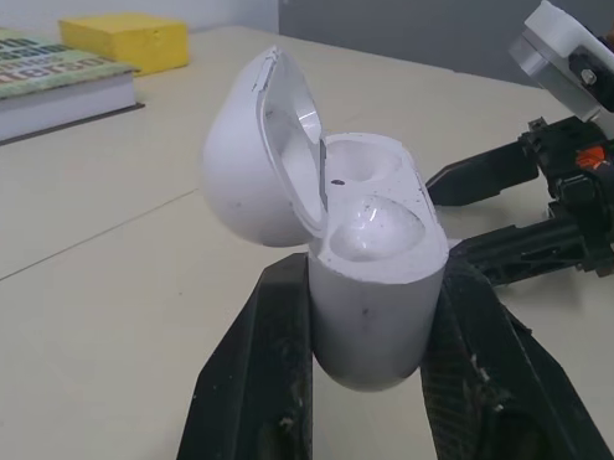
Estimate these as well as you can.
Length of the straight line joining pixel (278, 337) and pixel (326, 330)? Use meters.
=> 0.011 m
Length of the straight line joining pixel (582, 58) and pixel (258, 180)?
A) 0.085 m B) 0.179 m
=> B)
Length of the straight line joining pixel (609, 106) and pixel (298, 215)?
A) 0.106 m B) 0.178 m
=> B)
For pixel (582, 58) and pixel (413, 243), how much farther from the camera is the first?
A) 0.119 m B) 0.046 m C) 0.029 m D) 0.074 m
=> A)
